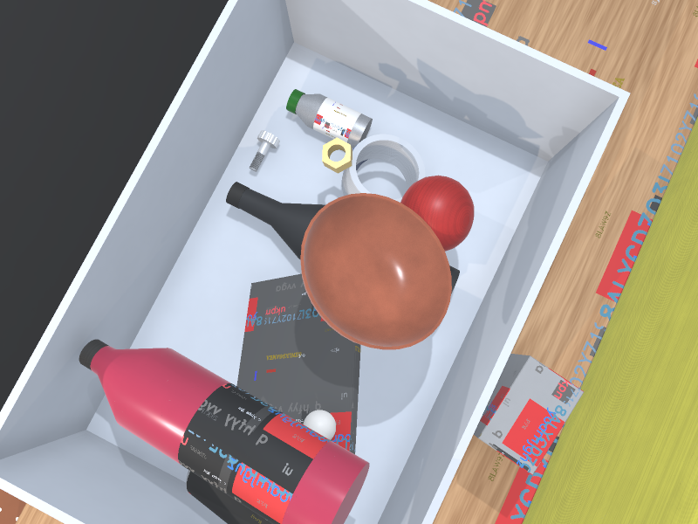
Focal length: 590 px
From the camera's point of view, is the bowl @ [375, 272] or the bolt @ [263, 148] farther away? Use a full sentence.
Comparing the bolt @ [263, 148] with the bowl @ [375, 272], the object at greater depth is the bolt.
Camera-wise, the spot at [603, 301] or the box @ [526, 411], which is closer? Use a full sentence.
Between the spot at [603, 301] and the box @ [526, 411], the one that comes first in depth is the box @ [526, 411].
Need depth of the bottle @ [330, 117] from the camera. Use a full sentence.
The bottle @ [330, 117] appears at a camera distance of 30.0 inches.
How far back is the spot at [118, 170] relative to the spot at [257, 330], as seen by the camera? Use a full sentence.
From the viewpoint, the spot at [118, 170] is farther than the spot at [257, 330] by approximately 22.0 inches.
